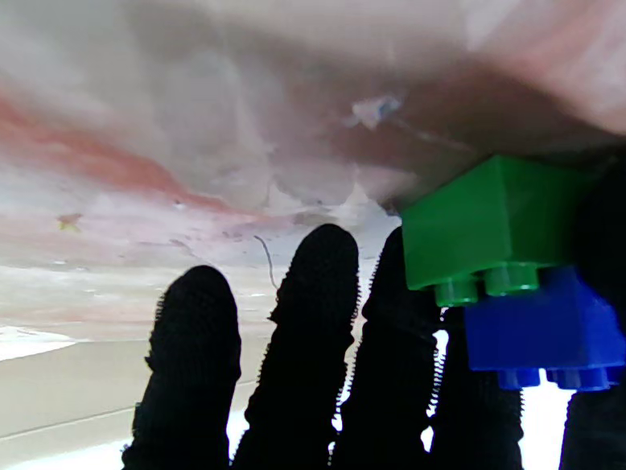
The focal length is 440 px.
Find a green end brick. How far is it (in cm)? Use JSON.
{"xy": [487, 230], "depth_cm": 8.0}
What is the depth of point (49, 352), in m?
0.36
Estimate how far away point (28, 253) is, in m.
0.12
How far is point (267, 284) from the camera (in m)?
0.19
